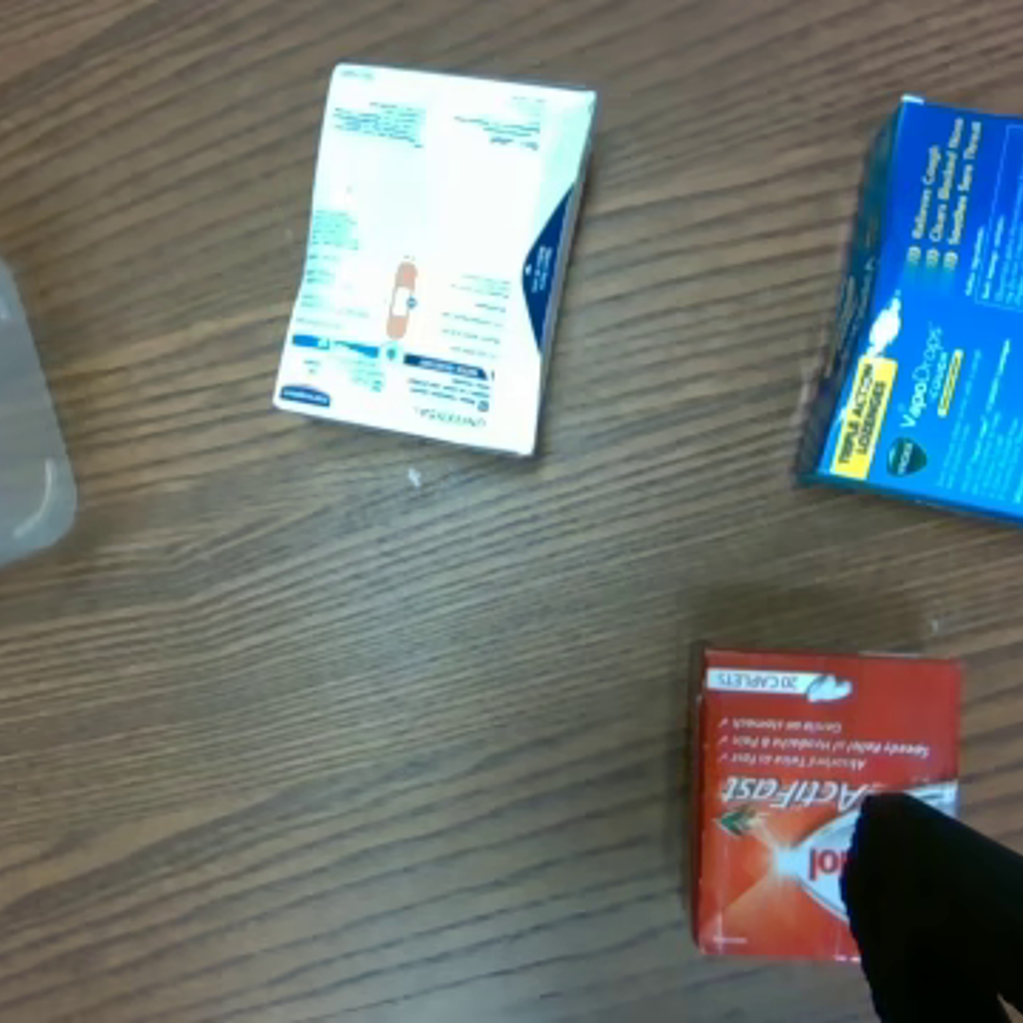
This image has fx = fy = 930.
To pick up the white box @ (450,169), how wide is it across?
Approximately 7.7 cm.
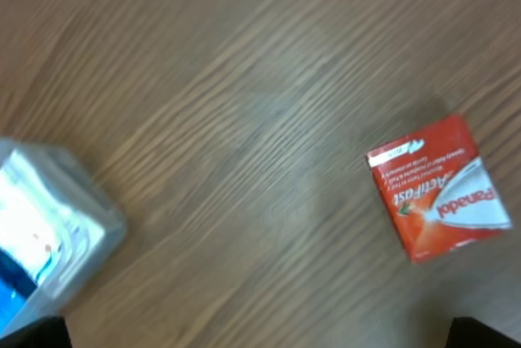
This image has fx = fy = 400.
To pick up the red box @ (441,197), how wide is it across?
Approximately 7.0 cm.
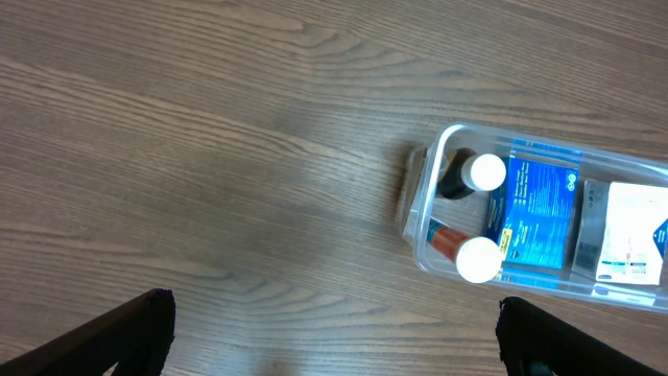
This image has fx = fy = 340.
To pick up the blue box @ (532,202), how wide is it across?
Approximately 8.5 cm.
